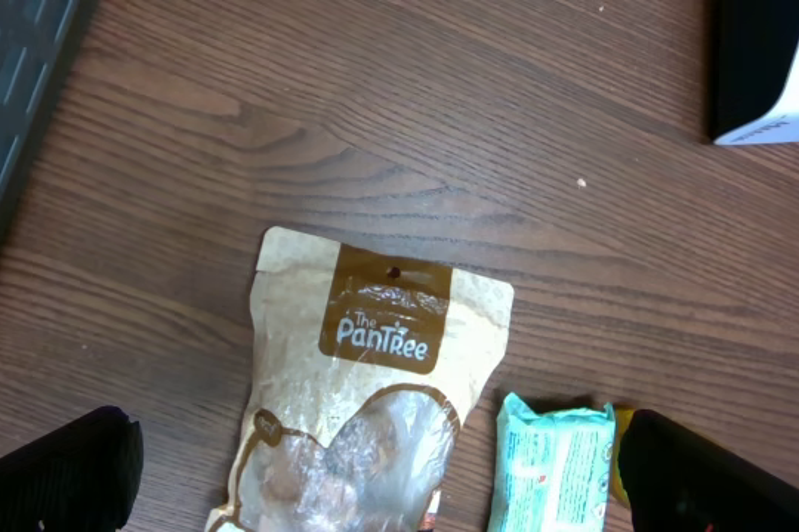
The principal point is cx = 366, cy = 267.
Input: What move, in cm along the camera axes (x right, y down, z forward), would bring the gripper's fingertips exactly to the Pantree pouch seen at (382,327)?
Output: 1.0, 0.0, 17.5
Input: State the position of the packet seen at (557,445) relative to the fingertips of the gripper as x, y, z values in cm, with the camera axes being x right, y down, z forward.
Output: 11.6, 7.4, 19.4
